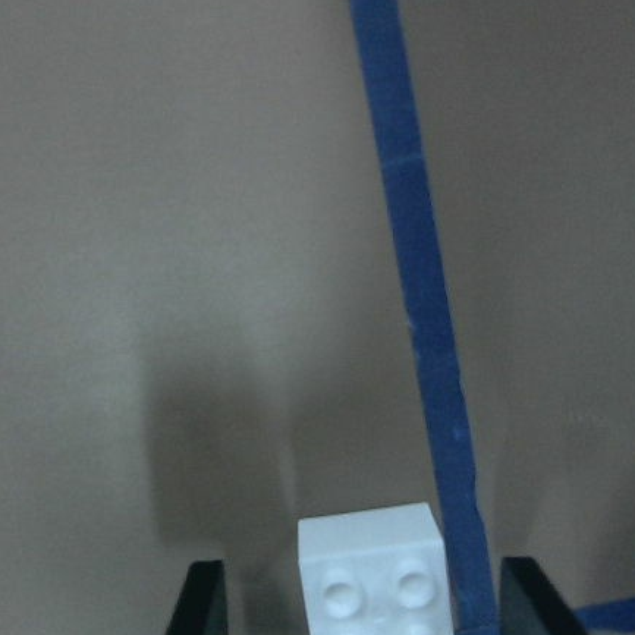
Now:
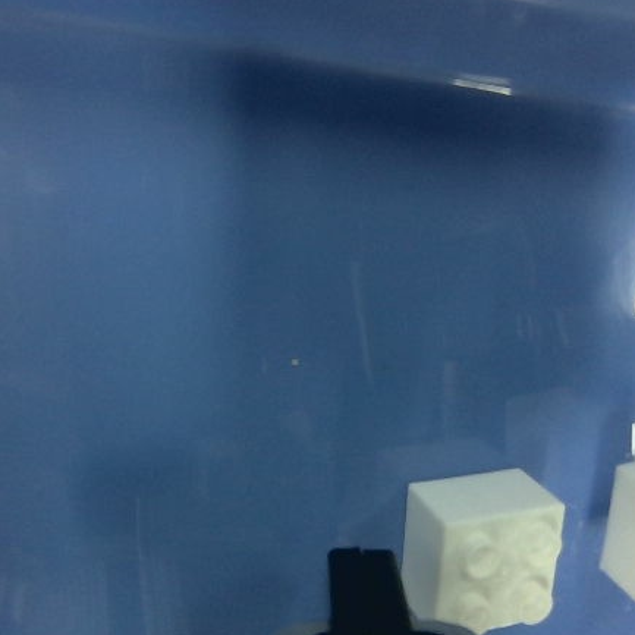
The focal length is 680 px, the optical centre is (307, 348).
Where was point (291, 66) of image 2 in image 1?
out of view
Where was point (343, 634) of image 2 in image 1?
on the gripper
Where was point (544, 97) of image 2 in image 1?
out of view
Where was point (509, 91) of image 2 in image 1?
out of view
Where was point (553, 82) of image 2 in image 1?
out of view
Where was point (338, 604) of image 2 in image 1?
on the gripper
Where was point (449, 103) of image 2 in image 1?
out of view
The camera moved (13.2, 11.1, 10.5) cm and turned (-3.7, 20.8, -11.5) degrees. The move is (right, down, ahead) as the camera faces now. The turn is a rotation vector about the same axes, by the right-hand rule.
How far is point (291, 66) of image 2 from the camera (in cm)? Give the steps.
Match in image 1: out of view, so can't triangulate
Estimated depth ≈ 12.8 cm
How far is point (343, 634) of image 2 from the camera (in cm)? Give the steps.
Match in image 1: it moves with the camera, so can't triangulate
Estimated depth ≈ 11.9 cm
